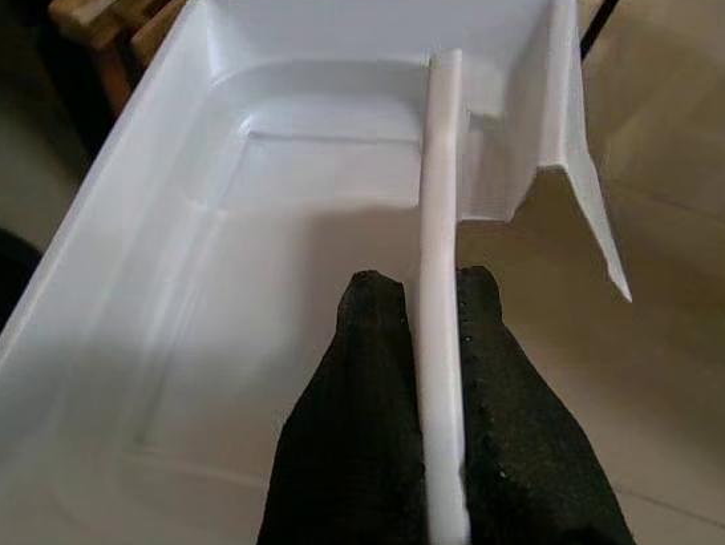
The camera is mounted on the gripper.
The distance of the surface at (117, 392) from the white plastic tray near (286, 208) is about 3.1 inches.
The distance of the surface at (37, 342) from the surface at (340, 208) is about 3.9 inches.
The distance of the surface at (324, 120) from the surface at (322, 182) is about 0.9 inches.
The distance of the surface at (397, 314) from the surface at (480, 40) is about 4.7 inches.
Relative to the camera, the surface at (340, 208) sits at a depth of 7.3 inches.
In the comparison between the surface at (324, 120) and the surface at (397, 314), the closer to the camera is the surface at (397, 314).
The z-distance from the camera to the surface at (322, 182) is 7.5 inches.
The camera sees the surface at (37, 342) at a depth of 6.0 inches.
